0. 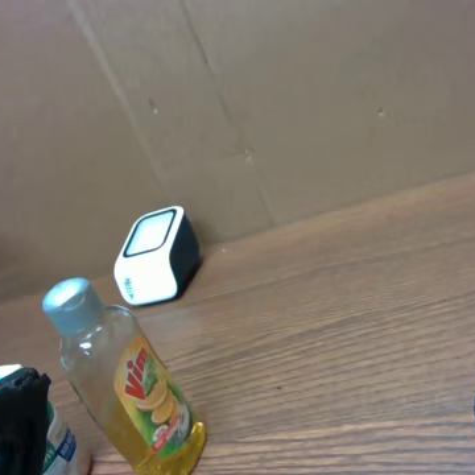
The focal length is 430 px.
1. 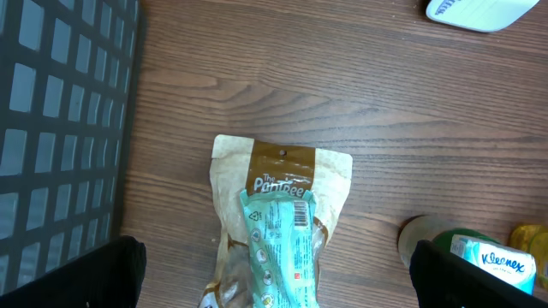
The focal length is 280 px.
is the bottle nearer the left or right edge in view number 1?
Right.
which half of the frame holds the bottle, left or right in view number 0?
Left.
